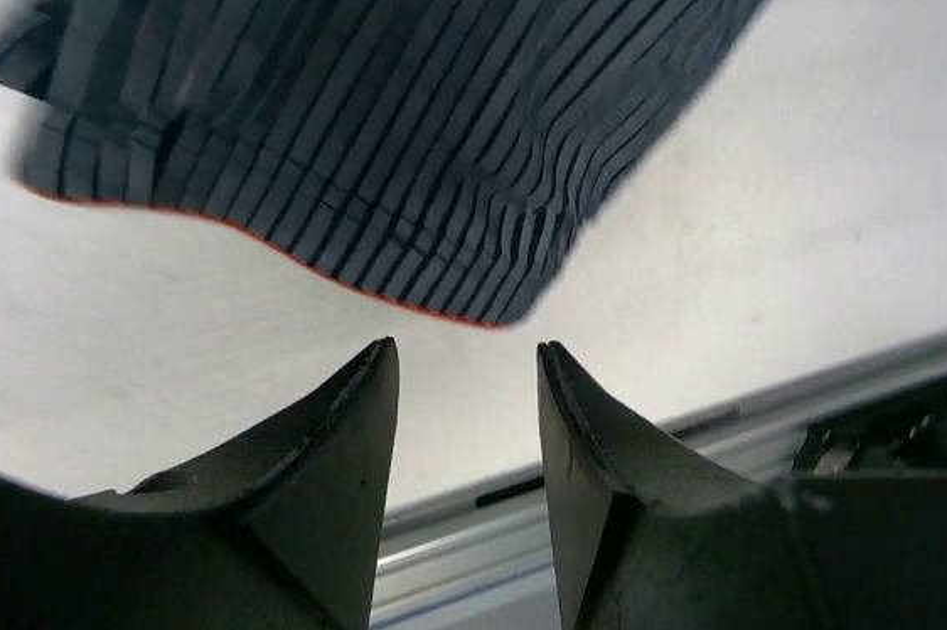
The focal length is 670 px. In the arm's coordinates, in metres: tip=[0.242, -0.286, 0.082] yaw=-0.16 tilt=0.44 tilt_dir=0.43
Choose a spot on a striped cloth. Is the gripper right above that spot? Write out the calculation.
Striped cloth: at (396, 69)
Where the gripper would land: (402, 216)
Gap right in the image ~ 0.002 m
Gap up in the image ~ 0.043 m
Image right, in the arm's axes = (cos(yaw), sin(yaw)) = (cos(-0.16), sin(-0.16)) = (0.987, -0.159)
Image up, in the arm's axes = (-sin(yaw), cos(yaw)) = (0.159, 0.987)
Move = gap right * image right + gap up * image up = 0.002 * (0.987, -0.159) + 0.043 * (0.159, 0.987) = (0.009, 0.042) m
Goal = tip + move = (0.242, -0.286) + (0.009, 0.042) = (0.251, -0.244) m
Distance to move = sqrt(0.009**2 + 0.042**2) = 0.043 m
Lined up (within 0.02 m)? 0.043 >= 0.02, so no
